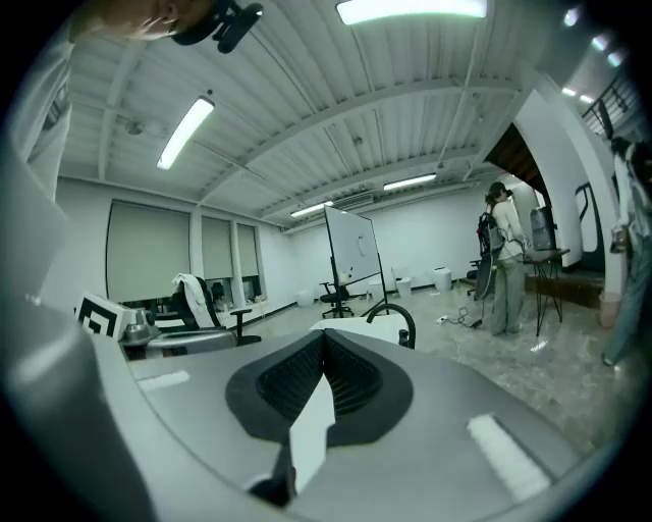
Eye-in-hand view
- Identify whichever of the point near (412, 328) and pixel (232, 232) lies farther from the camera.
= pixel (232, 232)
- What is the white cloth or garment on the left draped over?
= The back of a chair
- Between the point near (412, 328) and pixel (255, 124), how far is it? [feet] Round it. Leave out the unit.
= 8
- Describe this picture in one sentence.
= A wide fisheye view of a bright white room with a grey surface up close, office chairs and a whiteboard on a stand further back, and people standing around, one of them wearing a backpack-like device.
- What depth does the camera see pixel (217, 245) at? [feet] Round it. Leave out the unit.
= 10
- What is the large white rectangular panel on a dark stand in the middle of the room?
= It is a whiteboard on a stand.
